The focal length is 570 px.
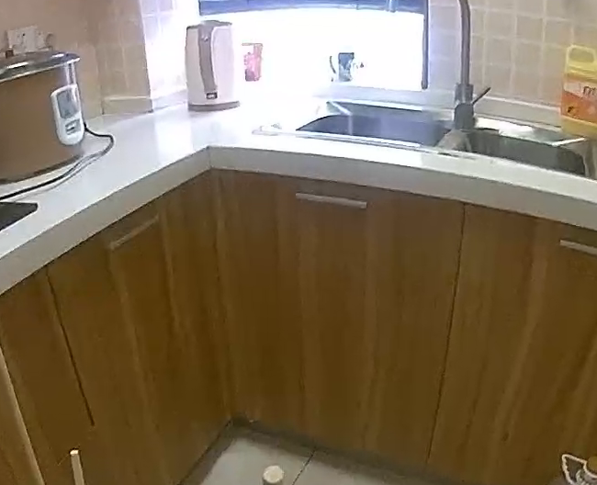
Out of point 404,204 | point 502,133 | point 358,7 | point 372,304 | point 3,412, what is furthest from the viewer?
point 358,7

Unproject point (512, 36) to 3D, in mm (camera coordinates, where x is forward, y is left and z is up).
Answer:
(1325, -538, 556)

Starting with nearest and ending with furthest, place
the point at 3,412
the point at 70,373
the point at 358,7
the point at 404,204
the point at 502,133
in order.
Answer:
the point at 3,412
the point at 70,373
the point at 404,204
the point at 502,133
the point at 358,7

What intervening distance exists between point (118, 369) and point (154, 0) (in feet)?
3.46

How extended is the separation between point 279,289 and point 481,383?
471mm

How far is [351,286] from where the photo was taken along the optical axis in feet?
3.74

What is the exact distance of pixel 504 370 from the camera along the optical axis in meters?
1.06

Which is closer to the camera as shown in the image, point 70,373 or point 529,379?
point 70,373

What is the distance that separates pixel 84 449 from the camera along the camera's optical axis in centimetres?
92.0

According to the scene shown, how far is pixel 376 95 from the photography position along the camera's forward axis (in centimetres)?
153.1

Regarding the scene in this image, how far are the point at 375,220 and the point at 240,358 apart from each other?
524 mm

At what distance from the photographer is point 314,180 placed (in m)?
1.08

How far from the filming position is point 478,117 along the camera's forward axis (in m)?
1.37

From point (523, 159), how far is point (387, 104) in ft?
1.51

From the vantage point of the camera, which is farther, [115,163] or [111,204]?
[115,163]

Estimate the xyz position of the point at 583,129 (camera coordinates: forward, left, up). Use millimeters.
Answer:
(1254, -689, 310)

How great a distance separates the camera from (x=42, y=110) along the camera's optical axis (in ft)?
3.34

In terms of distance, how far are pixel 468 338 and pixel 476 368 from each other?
0.07 metres

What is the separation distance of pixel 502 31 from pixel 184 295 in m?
1.03

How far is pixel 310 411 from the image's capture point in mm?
1332

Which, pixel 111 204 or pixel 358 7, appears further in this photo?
pixel 358 7

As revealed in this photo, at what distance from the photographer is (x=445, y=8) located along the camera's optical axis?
1.36 metres

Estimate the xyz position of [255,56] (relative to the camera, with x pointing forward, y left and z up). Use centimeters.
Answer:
(161.9, 11.9, 55.8)
